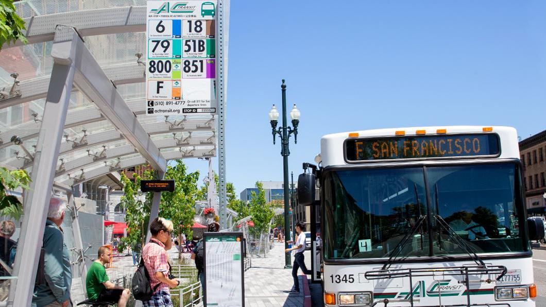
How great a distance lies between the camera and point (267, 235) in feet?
144

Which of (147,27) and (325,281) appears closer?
(325,281)

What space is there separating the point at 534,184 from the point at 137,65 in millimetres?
65453

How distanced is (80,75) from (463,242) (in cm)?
528

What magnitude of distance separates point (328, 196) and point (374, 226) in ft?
2.27

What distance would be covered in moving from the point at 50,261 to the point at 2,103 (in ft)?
14.4

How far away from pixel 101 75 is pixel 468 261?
573cm

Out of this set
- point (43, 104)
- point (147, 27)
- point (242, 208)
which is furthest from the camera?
point (242, 208)

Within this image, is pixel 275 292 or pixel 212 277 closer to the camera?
pixel 212 277

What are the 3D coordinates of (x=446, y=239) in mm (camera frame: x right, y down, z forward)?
(2164, 1077, 6688)

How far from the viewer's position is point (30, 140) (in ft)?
38.7

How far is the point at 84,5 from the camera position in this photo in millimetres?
7801

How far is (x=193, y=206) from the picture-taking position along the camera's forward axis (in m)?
30.9

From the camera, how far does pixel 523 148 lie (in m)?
66.4

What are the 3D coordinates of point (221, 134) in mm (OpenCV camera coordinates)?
(-736, -275, 7613)

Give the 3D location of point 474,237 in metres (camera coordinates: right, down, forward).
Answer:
(2.54, 1.05, 6.73)

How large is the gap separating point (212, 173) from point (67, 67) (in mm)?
29078

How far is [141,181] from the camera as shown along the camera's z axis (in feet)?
43.6

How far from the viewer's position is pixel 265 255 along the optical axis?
35.4 m

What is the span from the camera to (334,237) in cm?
676

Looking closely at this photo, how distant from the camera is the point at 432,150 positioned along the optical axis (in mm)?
7066

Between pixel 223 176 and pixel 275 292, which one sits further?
pixel 275 292

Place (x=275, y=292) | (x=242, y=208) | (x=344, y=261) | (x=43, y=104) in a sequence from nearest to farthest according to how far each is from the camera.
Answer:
1. (x=344, y=261)
2. (x=43, y=104)
3. (x=275, y=292)
4. (x=242, y=208)
